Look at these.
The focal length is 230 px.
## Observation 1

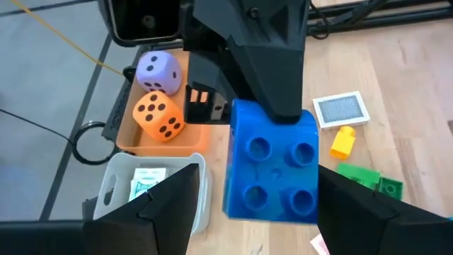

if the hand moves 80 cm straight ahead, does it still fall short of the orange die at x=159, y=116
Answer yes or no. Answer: no
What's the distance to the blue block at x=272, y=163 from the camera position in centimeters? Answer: 8.2 cm
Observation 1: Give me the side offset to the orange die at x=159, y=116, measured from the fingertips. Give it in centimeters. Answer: 14.7 cm left
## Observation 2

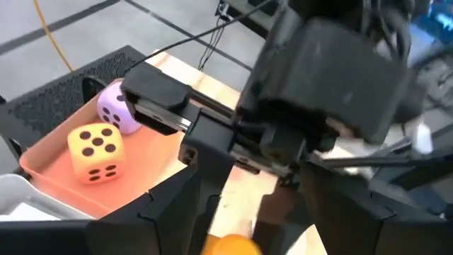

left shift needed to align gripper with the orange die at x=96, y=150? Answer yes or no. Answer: yes
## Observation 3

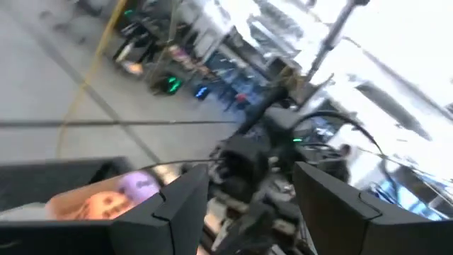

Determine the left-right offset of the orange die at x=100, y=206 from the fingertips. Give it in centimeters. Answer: 23.6 cm left
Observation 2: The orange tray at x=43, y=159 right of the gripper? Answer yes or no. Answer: no
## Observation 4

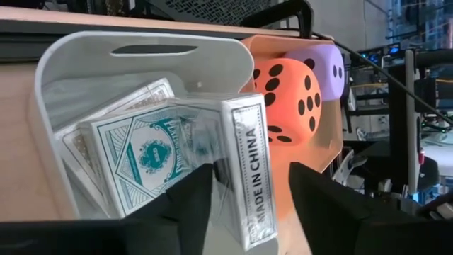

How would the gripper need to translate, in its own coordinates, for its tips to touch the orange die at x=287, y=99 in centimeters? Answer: 4.9 cm right, 0.6 cm up, 12.9 cm forward
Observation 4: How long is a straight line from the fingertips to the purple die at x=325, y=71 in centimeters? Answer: 25.6 cm
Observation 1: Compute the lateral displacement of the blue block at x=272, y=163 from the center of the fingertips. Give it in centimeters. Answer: 0.6 cm right
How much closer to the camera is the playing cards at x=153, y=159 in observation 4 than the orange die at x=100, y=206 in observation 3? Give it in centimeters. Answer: 24.3 cm
